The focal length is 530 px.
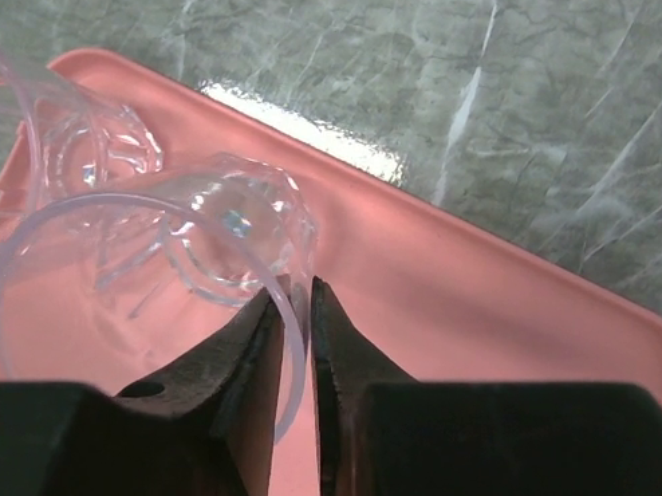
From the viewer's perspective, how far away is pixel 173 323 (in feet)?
0.789

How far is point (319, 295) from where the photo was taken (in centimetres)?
13.0

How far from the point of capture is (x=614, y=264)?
0.207 meters

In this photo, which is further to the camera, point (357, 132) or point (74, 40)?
point (74, 40)

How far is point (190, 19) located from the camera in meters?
0.230

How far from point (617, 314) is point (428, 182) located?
3.43 inches

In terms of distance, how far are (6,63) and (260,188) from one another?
0.488ft

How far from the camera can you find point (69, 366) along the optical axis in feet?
0.839

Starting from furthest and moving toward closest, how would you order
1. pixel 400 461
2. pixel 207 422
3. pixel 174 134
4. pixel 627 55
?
pixel 174 134, pixel 627 55, pixel 207 422, pixel 400 461

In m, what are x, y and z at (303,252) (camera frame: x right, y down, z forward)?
(-0.012, 0.002, 0.221)

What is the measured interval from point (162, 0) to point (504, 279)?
0.631 ft

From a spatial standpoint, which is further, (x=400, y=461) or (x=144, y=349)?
(x=144, y=349)

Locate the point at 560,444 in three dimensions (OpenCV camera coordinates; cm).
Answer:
(1.4, 1.2, 3.2)

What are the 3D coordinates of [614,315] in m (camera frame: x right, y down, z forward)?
(0.108, 0.026, 0.204)

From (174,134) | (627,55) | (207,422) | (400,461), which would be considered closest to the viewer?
(400,461)

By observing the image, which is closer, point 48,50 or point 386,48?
point 386,48

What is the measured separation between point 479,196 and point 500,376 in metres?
0.073

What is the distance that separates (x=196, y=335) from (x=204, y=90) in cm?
11.1

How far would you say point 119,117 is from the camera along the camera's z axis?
0.771 ft

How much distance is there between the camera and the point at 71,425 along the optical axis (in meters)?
0.034

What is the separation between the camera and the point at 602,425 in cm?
3.3

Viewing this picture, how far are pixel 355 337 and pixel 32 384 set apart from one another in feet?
0.236

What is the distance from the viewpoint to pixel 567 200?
0.208 metres
